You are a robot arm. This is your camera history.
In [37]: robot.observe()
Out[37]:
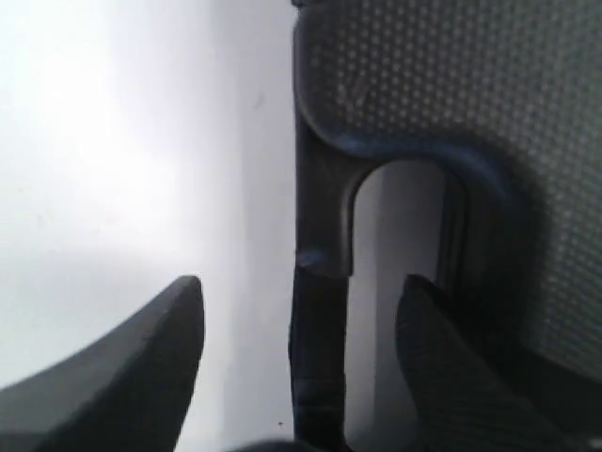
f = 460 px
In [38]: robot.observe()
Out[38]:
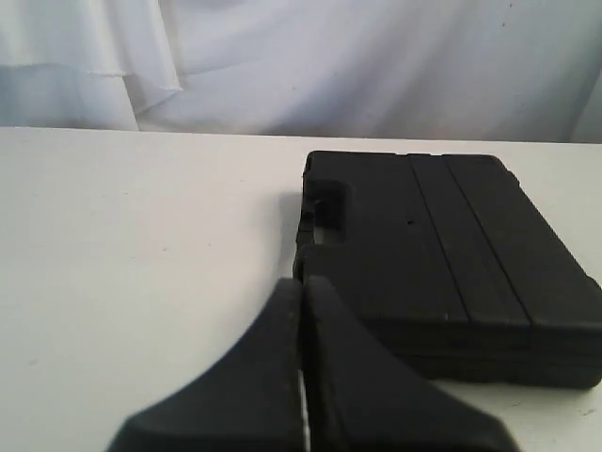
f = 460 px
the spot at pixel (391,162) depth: 49.1 centimeters
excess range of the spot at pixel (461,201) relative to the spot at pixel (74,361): 8.6 centimeters
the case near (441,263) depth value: 34.1 centimeters
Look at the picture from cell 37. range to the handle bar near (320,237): 10.9 centimeters
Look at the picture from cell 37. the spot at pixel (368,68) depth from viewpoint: 8.3 centimeters
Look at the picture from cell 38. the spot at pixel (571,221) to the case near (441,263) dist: 24.2 centimeters
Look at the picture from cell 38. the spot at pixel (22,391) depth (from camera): 31.5 centimeters
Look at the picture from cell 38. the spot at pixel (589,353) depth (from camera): 29.8 centimeters
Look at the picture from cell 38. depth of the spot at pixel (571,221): 49.6 centimeters
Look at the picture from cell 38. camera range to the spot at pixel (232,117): 84.9 centimeters
